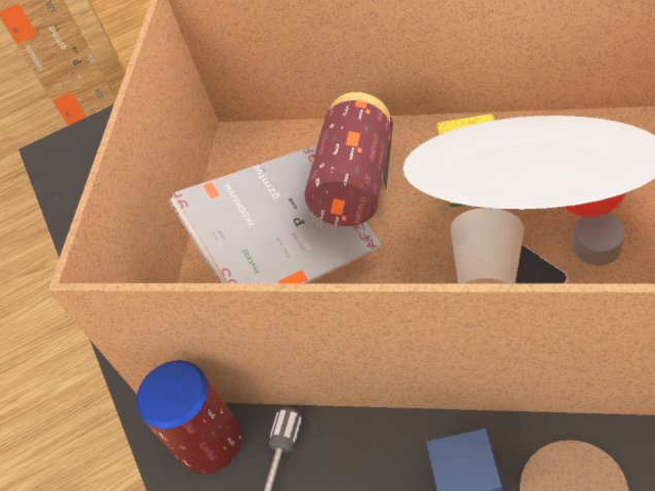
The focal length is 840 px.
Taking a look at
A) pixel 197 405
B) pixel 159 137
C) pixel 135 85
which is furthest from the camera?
pixel 159 137

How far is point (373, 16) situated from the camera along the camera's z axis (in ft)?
3.04

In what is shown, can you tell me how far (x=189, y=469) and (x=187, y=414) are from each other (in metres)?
0.12

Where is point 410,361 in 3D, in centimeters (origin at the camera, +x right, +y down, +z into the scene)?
(7.4, 10.3, 74.3)

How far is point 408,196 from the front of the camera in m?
0.97

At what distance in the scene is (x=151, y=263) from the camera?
0.90 metres

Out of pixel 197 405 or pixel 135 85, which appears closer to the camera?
pixel 197 405

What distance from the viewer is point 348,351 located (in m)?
0.74

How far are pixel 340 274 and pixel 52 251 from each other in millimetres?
1205

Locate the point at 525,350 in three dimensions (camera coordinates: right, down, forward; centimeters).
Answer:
(16.7, 8.9, 70.2)

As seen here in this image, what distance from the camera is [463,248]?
33.29 inches

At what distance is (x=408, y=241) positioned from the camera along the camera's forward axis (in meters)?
0.94

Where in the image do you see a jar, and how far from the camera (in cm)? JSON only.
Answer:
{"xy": [349, 161], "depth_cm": 81.1}

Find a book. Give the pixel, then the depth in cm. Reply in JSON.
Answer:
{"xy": [267, 225], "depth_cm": 84.1}

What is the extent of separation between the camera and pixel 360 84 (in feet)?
3.33

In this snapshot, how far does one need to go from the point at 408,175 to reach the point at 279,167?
15.7cm

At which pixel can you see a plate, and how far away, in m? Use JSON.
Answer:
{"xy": [536, 162], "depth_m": 0.819}

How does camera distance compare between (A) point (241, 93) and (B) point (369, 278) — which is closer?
(B) point (369, 278)

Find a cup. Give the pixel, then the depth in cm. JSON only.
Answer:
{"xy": [486, 246], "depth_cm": 83.1}

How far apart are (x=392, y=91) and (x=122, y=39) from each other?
3.416ft

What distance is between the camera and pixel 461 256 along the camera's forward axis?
845 millimetres
